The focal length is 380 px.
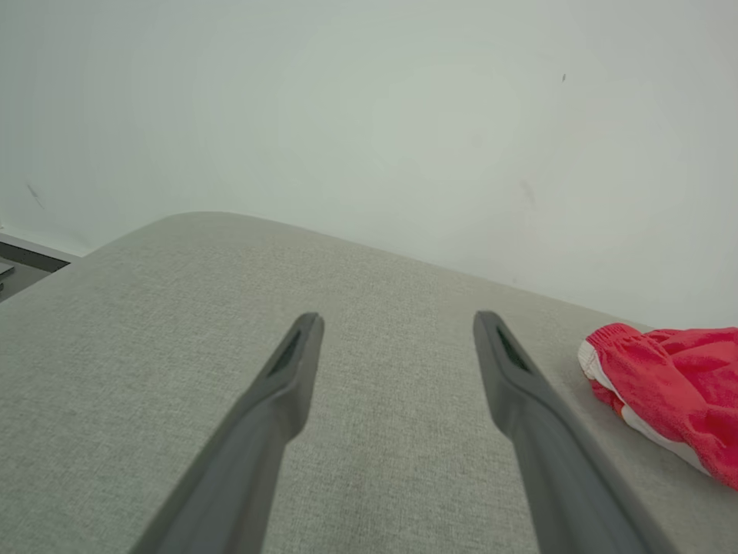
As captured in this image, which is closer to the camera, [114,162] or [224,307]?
[224,307]

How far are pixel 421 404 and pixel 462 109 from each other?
1.509 ft

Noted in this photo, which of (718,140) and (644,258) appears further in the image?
(644,258)

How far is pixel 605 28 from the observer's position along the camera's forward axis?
1.557 ft

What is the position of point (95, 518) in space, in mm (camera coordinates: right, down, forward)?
(-116, 102, 153)

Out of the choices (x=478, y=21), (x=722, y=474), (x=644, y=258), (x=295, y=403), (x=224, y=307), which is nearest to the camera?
(x=295, y=403)

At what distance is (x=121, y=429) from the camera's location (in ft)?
0.619

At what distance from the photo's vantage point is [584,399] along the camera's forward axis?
26.2 centimetres

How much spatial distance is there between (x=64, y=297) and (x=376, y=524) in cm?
27.1

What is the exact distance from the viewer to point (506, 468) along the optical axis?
20.2 cm

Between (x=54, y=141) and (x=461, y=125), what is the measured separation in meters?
0.702

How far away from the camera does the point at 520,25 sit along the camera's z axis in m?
0.491

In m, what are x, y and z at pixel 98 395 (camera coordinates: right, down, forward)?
(-0.147, 0.065, 0.203)

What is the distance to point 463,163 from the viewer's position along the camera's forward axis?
573 millimetres

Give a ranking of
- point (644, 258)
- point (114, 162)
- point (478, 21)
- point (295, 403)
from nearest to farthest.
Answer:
point (295, 403), point (478, 21), point (644, 258), point (114, 162)

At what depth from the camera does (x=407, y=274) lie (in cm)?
39.1

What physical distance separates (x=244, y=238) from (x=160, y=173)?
379mm

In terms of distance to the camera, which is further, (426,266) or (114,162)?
(114,162)

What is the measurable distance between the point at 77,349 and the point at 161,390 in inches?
2.65

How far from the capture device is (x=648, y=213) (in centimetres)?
55.7

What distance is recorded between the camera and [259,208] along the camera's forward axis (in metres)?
0.660

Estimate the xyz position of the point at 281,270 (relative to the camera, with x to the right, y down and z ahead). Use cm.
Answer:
(-7.9, -0.6, 34.5)

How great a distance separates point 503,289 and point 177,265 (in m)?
0.327
